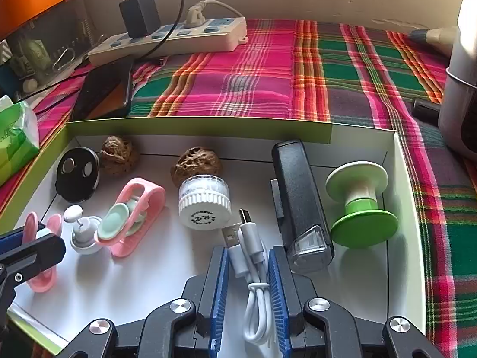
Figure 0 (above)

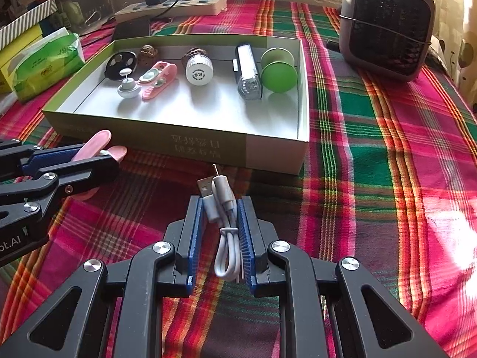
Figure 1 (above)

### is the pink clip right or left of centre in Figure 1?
Left

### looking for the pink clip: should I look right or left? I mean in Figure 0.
Left

